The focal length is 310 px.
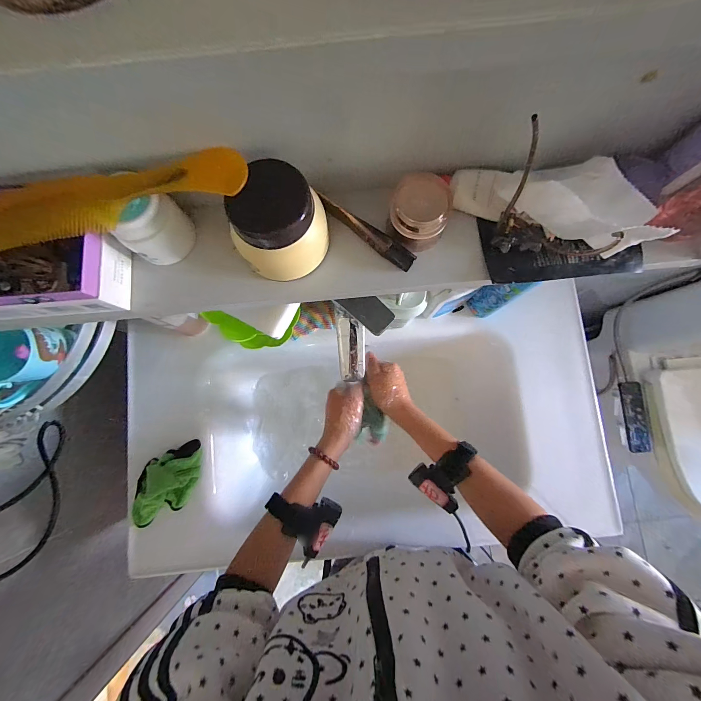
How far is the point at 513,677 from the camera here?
0.194 m

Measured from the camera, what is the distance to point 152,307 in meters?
0.300

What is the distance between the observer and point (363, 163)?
278 millimetres

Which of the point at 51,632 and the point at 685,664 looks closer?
the point at 685,664

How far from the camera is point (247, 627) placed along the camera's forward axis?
284 mm

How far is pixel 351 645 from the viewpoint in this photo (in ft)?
0.817

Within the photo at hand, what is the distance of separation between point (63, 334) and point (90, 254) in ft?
0.874

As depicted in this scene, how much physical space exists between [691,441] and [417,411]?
4.172ft

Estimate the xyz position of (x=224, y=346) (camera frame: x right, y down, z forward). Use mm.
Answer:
(-231, -7, 574)

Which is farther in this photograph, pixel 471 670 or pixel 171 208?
pixel 171 208

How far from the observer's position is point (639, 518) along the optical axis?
46.83 inches

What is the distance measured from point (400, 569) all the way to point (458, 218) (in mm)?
330

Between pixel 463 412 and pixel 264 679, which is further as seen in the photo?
pixel 463 412

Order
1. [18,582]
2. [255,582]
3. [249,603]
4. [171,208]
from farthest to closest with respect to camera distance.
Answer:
[18,582] → [255,582] → [249,603] → [171,208]

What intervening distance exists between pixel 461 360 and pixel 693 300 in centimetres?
63.3

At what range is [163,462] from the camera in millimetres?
494

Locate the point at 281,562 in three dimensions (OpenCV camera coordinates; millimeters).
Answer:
(-87, 264, 390)

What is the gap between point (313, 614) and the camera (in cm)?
28.5

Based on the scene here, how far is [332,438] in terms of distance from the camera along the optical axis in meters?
0.432

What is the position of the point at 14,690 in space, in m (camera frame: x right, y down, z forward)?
(-0.516, 0.522, 0.481)

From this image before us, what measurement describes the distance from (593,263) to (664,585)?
0.254 metres

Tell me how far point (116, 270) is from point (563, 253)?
1.323 ft

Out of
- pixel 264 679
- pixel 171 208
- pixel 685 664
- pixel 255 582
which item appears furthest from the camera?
pixel 255 582
